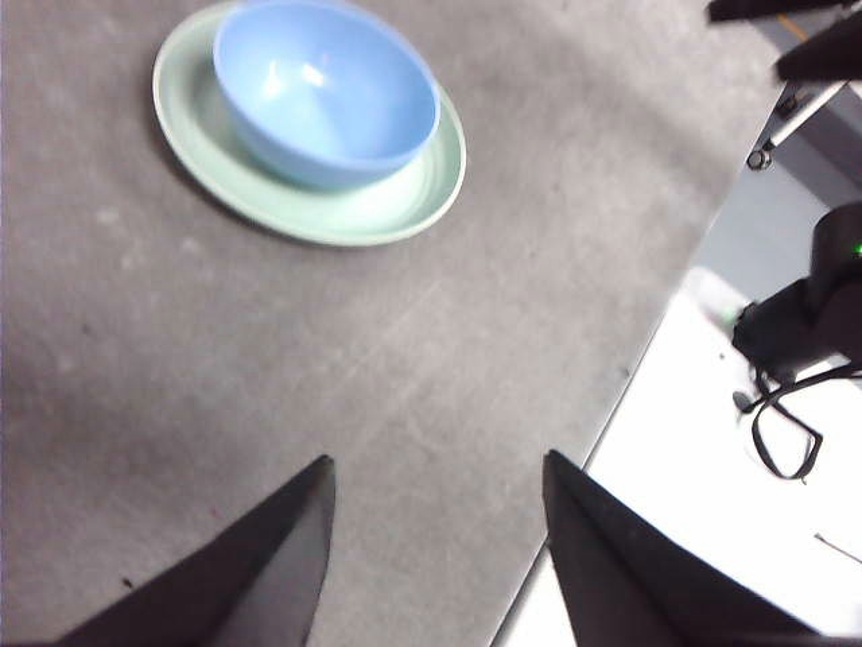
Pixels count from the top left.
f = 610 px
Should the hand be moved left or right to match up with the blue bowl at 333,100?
Left
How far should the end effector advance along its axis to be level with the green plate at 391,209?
30.3 cm
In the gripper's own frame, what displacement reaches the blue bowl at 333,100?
Left by 7.6 cm / up by 6.8 cm / forward by 34.9 cm
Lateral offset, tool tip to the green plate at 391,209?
Left by 3.4 cm
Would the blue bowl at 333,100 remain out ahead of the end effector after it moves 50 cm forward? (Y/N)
N
